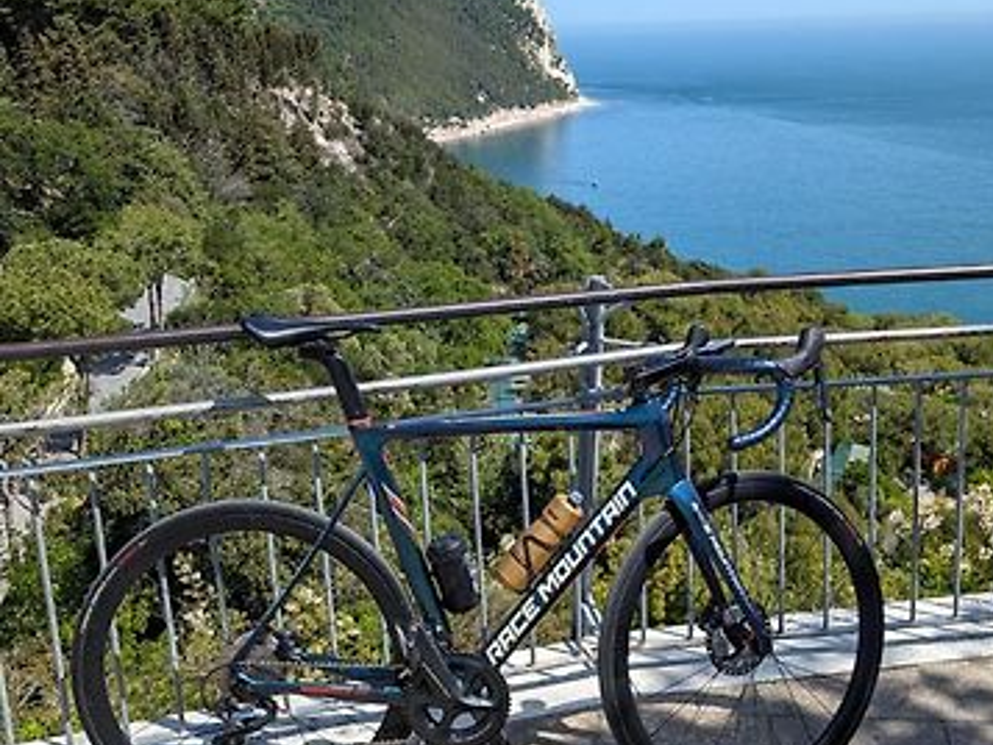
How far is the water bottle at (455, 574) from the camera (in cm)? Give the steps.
Endpoints: (442, 535), (462, 614)
Physical size ≈ 18.1 cm
Apparent size = √((462 − 442)² + (614 − 535)²) = 81 px
Focal length ≈ 1180 px
Depth = focal length × physical size / apparent size = 1180 × 18.1 / 81 = 263.7 cm
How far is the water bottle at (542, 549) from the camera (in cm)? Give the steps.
Endpoints: (579, 496), (500, 585)
Physical size ≈ 26.6 cm
Apparent size = √((579 − 500)² + (585 − 496)²) = 119 px
Depth = focal length × physical size / apparent size = 1180 × 26.6 / 119 = 263.8 cm
